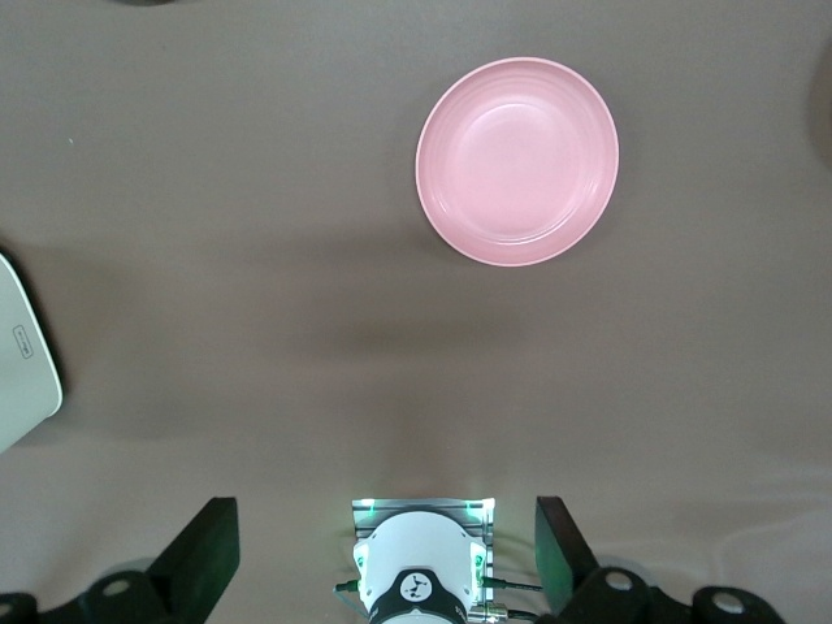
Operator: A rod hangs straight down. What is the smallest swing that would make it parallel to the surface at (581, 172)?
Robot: Around 69 deg.
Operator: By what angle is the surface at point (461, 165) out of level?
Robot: Around 6 deg.
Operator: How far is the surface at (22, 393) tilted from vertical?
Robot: Around 5 deg.
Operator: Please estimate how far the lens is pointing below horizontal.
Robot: Around 68 deg.
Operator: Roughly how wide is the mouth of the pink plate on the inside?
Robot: Around 7.3 inches.
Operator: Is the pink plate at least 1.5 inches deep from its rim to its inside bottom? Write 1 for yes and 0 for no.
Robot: 0
